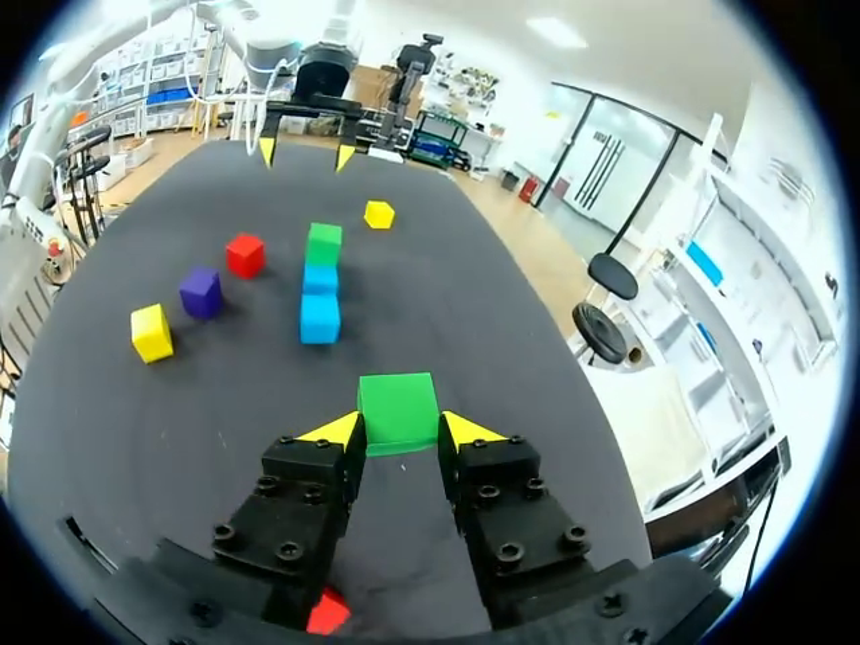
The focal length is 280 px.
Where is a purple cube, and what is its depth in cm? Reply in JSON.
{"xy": [202, 288], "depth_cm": 19.0}
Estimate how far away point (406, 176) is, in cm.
61.2
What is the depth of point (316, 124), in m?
3.21
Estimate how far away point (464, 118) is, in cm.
390.4
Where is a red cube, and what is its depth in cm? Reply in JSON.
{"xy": [246, 251], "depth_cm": 23.7}
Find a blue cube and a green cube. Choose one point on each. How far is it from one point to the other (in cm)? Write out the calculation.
Blue cube: pixel (320, 309), depth ≈ 22.3 cm
Green cube: pixel (327, 235), depth ≈ 24.5 cm
Difference across the image ≈ 6.8 cm
Depth difference = 24.5 - 22.3 = 2.2 cm
Total distance = √(difference across the image² + depth difference²) = √(6.8² + 2.2²) = 7.1 cm
